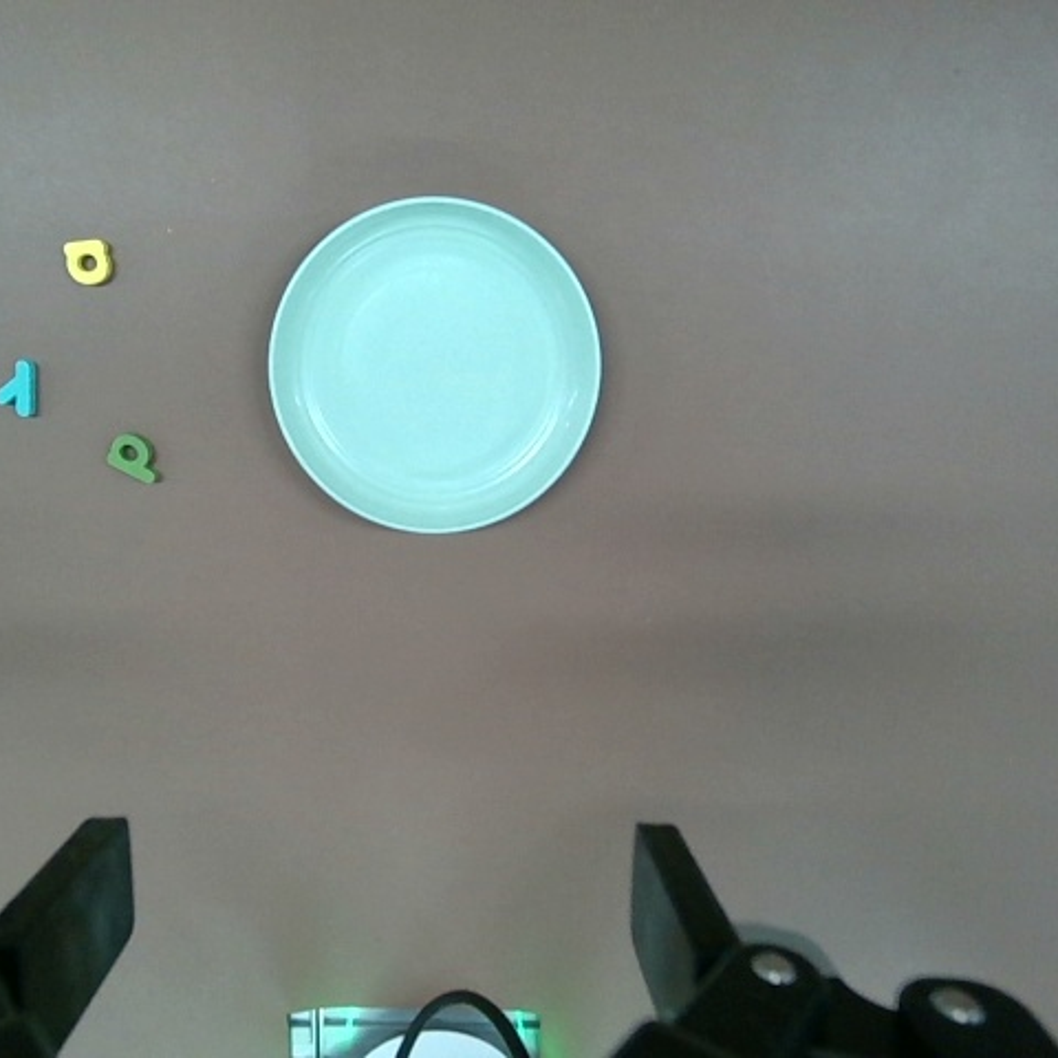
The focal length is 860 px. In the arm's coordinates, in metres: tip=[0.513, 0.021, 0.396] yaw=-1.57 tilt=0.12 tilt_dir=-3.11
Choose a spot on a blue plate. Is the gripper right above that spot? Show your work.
Blue plate: at (433, 342)
Where the gripper would land: (421, 481)
Offset right in the picture ≈ 0.008 m
Offset up in the picture ≈ 0.086 m
Picture right, in the arm's axes = (cos(yaw), sin(yaw)) = (cos(-1.57), sin(-1.57)) = (0.001, -1.000)
Picture up, in the arm's axes = (-sin(yaw), cos(yaw)) = (1.000, 0.001)
Move = offset right × picture right + offset up × picture up = 0.008 × (0.001, -1.000) + 0.086 × (1.000, 0.001) = (0.086, -0.008) m
New position = tip + move = (0.513, 0.021) + (0.086, -0.008) = (0.599, 0.013) m
Length of the move = √(0.086² + (-0.008)²) = 0.086 m
Lined up (within 0.02 m)? 0.086 ≥ 0.02, so no
